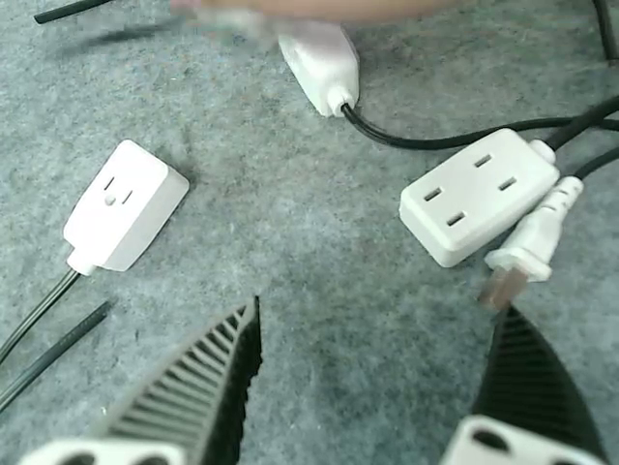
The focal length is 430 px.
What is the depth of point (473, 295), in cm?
14.1
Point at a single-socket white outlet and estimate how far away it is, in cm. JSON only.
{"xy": [127, 205], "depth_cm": 16.0}
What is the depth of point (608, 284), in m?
0.133
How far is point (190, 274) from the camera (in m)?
0.167
